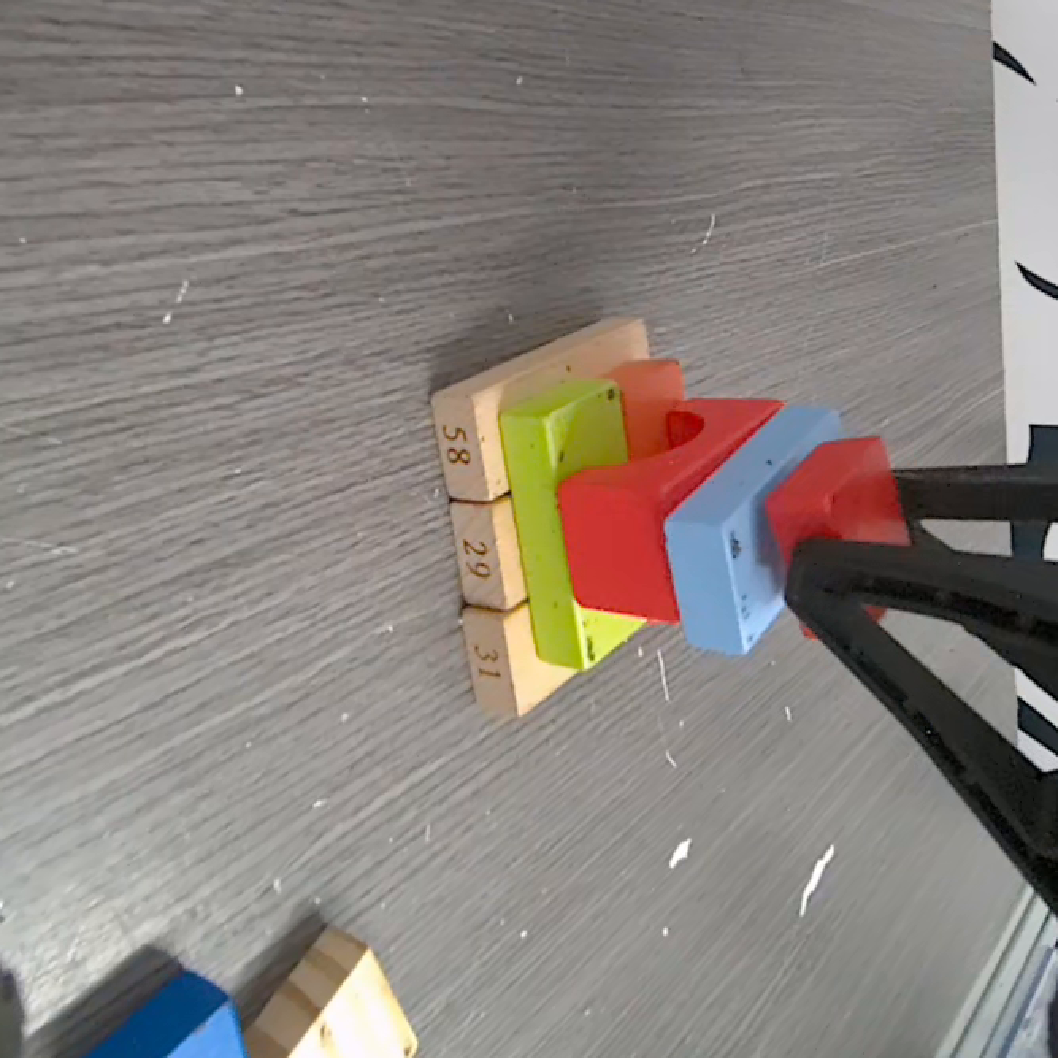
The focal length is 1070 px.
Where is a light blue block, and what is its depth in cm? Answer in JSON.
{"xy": [730, 589], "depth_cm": 21.3}
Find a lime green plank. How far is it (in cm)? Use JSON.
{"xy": [560, 430], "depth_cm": 24.6}
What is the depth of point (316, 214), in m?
0.224
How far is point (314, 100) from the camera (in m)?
0.224
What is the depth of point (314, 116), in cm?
22.4
